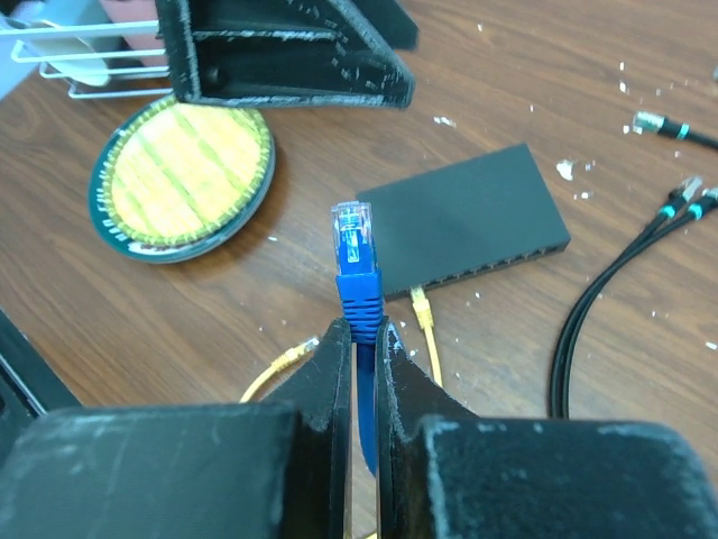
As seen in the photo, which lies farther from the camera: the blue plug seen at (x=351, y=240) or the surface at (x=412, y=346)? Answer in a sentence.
Of the blue plug seen at (x=351, y=240) and the surface at (x=412, y=346), the more distant from the viewpoint is the surface at (x=412, y=346).
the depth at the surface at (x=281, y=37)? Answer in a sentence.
From the viewpoint of this photo, the surface at (x=281, y=37) is 158mm away.
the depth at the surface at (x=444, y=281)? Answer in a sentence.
The distance from the camera to the surface at (x=444, y=281) comes out to 370mm.
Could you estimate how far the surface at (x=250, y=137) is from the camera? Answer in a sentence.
From where the picture was taken, the surface at (x=250, y=137) is about 435mm away.
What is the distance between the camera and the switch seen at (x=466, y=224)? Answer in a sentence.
From where the picture was taken, the switch seen at (x=466, y=224) is about 371mm away.
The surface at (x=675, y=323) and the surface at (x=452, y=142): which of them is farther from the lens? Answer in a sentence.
Out of the surface at (x=675, y=323) and the surface at (x=452, y=142), the one further from the camera is the surface at (x=452, y=142).
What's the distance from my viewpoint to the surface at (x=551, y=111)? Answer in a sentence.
In camera coordinates, the surface at (x=551, y=111) has a depth of 425mm.
